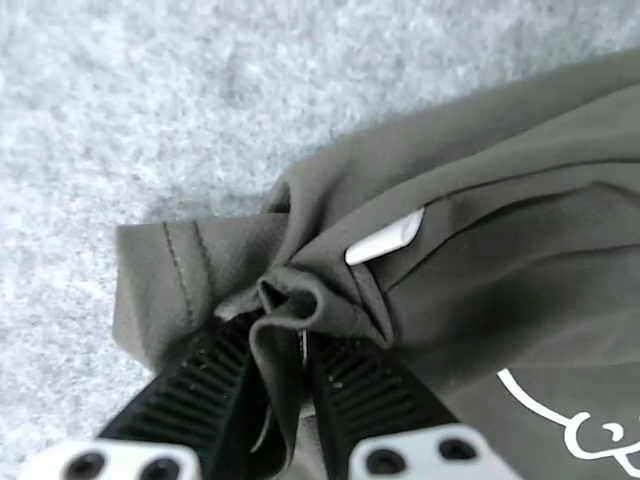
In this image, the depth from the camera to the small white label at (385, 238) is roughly 12 cm.
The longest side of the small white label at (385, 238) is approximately 2 cm.
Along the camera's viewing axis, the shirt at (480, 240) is 13 cm out.
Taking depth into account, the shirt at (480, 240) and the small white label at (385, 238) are 3 cm apart.
